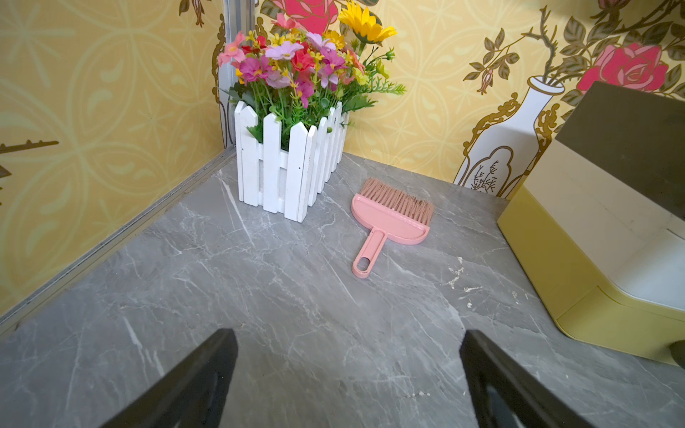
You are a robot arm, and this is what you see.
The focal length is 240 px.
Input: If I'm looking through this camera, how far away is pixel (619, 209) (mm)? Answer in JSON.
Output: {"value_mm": 230}
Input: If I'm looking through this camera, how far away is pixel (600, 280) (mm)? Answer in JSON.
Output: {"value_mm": 228}
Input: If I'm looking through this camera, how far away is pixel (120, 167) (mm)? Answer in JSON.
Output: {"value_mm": 282}
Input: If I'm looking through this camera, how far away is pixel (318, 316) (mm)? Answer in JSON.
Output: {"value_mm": 223}
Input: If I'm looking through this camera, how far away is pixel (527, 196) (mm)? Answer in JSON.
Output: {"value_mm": 361}
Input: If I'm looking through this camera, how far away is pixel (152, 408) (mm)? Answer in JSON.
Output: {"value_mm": 64}
